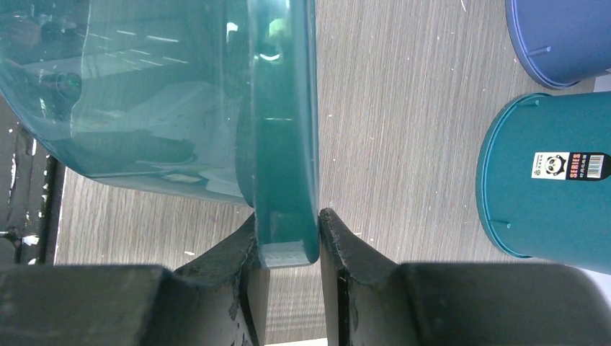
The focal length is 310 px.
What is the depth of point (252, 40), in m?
0.066
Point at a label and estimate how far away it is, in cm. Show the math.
Position in the image: (556, 166)
Edge pixels: (571, 152), (571, 179)
Size in the image = 179 - 152 = 27 px
Real size ≈ 2.9 cm
Distance = focal length · real size / size in the image = 310 · 2.9 / 27 = 33.3 cm
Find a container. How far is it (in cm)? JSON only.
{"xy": [558, 28], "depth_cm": 37.9}
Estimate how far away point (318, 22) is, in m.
0.302
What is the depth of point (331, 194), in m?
0.324
